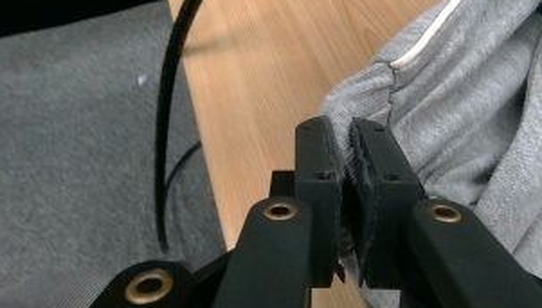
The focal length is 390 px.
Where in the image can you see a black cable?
(173,65)

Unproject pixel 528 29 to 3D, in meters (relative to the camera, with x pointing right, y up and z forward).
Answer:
(0.107, 0.052, 0.151)

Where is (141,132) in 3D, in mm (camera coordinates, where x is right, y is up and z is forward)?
(-340, 58, 1071)

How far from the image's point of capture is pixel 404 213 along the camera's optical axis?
7.6cm

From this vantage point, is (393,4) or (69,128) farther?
(69,128)

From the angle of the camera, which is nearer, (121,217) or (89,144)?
(121,217)

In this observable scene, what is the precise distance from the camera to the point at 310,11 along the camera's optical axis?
312 mm

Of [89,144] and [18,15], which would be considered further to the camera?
[18,15]

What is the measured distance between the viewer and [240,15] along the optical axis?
317 millimetres

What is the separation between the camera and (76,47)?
50.62 inches

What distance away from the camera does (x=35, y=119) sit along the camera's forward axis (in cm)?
113.3

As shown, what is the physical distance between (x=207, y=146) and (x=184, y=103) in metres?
0.892

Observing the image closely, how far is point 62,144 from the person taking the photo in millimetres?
1077

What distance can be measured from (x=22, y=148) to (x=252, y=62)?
3.343 ft

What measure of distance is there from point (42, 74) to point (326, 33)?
1.192 m

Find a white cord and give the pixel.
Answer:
(443, 17)

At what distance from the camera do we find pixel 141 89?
3.807 ft

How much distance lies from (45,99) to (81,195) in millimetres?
367

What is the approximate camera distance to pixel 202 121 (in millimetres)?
260
